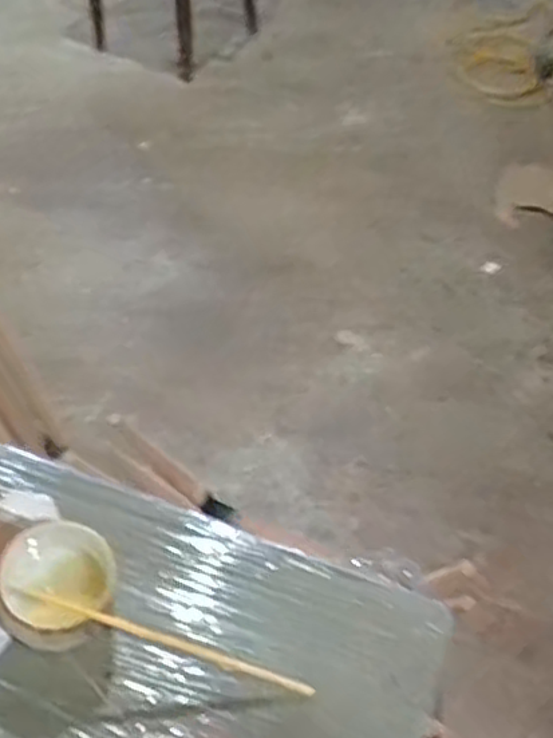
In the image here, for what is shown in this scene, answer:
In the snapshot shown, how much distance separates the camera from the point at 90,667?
0.57 m

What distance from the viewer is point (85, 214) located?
2078mm

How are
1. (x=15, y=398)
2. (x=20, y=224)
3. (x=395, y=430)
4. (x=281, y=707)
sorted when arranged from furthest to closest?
(x=20, y=224)
(x=395, y=430)
(x=15, y=398)
(x=281, y=707)

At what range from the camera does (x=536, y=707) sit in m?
1.34

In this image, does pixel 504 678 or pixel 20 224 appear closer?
pixel 504 678

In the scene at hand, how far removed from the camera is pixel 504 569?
1.54 meters

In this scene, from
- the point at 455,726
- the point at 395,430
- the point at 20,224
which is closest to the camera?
the point at 455,726

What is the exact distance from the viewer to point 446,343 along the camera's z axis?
73.67 inches

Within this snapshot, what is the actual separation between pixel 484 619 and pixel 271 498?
1.553ft

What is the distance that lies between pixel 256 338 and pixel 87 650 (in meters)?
1.37

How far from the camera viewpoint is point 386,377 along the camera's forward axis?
1.81 m

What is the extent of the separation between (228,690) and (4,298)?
5.365 ft

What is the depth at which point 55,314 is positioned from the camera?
1971 mm

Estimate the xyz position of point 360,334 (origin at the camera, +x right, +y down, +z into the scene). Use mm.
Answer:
(202, -82, 1896)

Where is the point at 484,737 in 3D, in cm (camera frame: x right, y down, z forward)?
(35.1, 62.3, 130.5)

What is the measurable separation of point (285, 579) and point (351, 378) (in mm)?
1202

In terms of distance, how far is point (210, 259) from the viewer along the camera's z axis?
2047mm

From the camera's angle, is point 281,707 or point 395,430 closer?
point 281,707

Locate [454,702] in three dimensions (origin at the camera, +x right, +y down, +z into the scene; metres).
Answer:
(0.306, 0.573, 1.331)

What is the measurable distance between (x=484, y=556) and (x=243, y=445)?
21.33 inches

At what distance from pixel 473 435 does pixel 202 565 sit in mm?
1197

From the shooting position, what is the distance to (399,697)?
1.851ft
